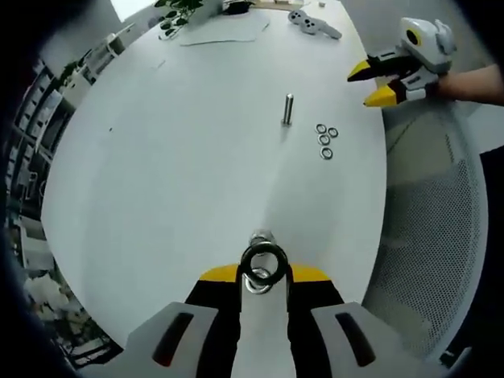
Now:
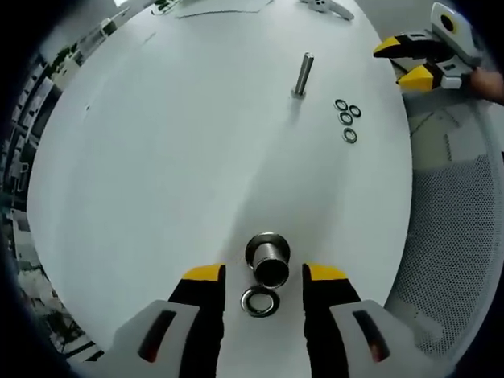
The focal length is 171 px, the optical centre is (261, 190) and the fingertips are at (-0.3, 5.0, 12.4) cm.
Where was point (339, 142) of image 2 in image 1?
[318, 160]
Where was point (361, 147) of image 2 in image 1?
[337, 162]
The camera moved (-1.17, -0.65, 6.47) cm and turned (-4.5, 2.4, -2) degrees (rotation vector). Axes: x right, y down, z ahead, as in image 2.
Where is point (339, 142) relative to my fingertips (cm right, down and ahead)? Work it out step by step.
Same point in image 1: (318, 160)
Lens distortion: too large to triangulate
Depth ≈ 16.7 cm
Right of the camera ≈ 8.5 cm
Down from the camera ≈ -5.2 cm
Offset = (right, down, depth) - fingertips = (8.5, -5.2, 16.7) - (-0.3, 5.0, 12.4) = (8.8, -10.2, 4.3) cm
Between the fingers? no
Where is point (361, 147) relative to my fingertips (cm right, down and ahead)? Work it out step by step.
Same point in image 1: (337, 162)
Lens distortion: too large to triangulate
Depth ≈ 16.7 cm
Right of the camera ≈ 11.4 cm
Down from the camera ≈ -4.9 cm
Offset = (right, down, depth) - fingertips = (11.4, -4.9, 16.7) - (-0.3, 5.0, 12.4) = (11.7, -9.9, 4.3) cm
Between the fingers? no
